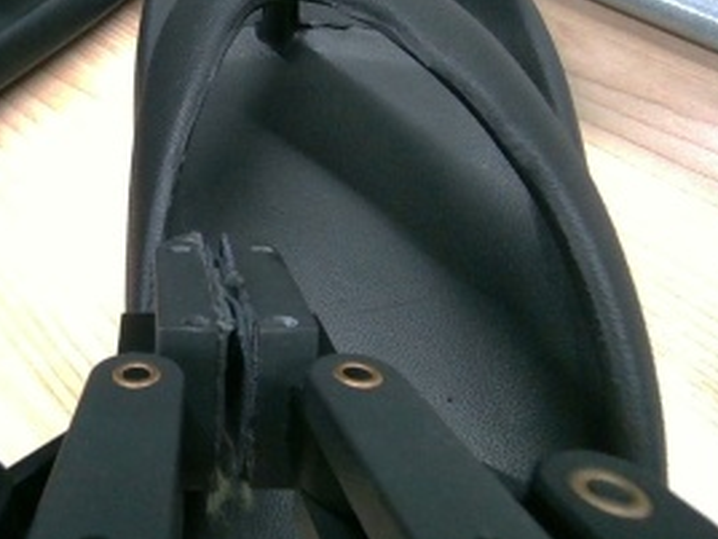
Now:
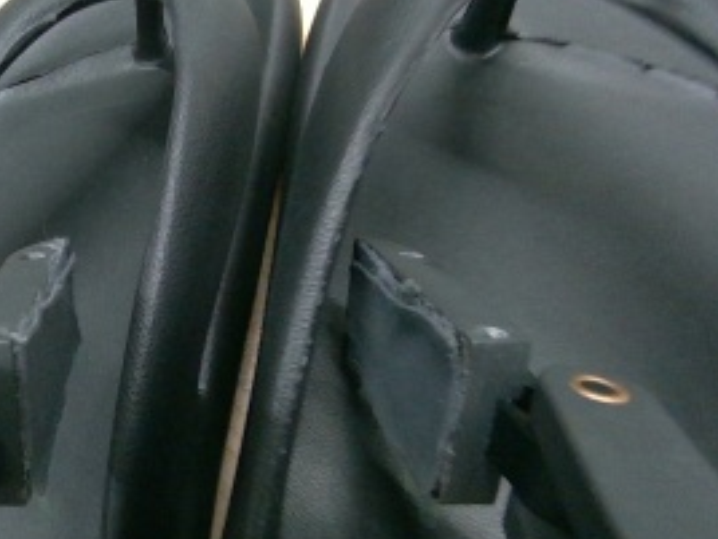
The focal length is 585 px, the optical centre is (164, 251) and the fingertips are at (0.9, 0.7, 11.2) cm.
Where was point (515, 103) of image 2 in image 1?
[315, 84]
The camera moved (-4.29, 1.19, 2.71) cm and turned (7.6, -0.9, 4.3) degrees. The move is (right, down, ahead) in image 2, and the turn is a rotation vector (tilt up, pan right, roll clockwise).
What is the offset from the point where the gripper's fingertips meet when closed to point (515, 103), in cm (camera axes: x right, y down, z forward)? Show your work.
Match in image 1: (315, 84)
Lens distortion: small
Corrected for the turn = (315, 84) rotated by (-7.6, 0.9, -4.3) degrees = (310, 154)
Disparity in x = 310 − 515 = -205 px
Pixels from centre = 310 − 164 = 146 px
Depth = (focal length × move right − pixels from centre × move ahead) ÷ disparity = (585 × (-4.29) − 146 × 2.71) ÷ (-205) = (-2509.65 − 395.66) ÷ (-205) = -2905.31 ÷ (-205) = 14.2 cm
Right of the camera = (x − centre x) × depth ÷ focal length = (515 − 164) × 14.2 ÷ 585 = 8.5 cm
Down from the camera = (y − centre y) × depth ÷ focal length = (103 − 251) × 14.2 ÷ 585 = -3.6 cm
Offset = (right, down, depth) − fingertips = (8.5, -3.6, 14.2) − (0.9, 0.7, 11.2) = (7.6, -4.3, 3.0) cm
Between the fingers? no
